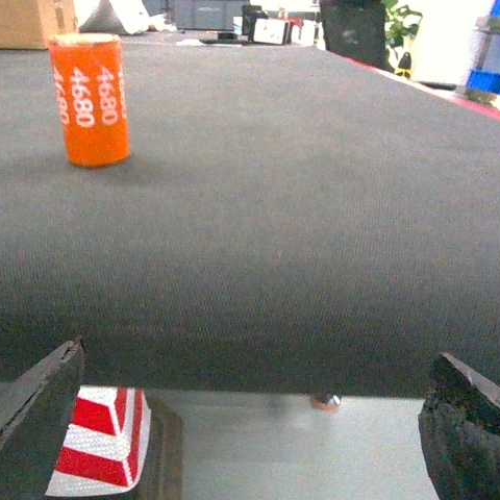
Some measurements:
Tip to tip, the orange cap measures about 0.08 m.
A grasp on the orange cap requires a jaw opening of about 0.05 m.
